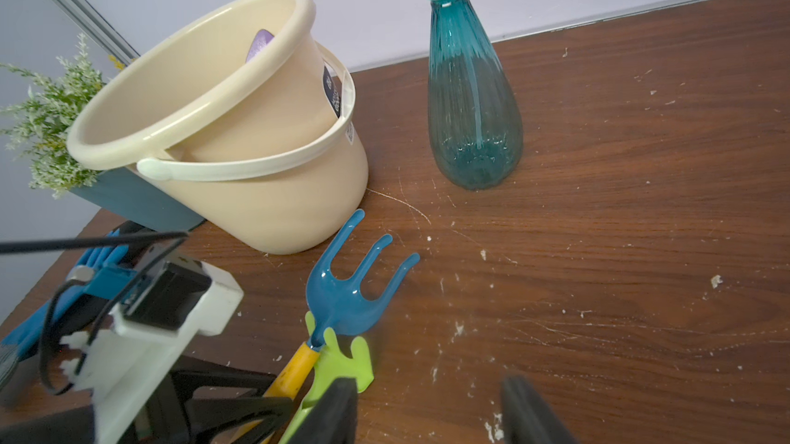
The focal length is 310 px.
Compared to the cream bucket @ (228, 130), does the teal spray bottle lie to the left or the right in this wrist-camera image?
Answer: right
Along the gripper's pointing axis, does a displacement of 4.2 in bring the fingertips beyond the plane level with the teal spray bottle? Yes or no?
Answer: no
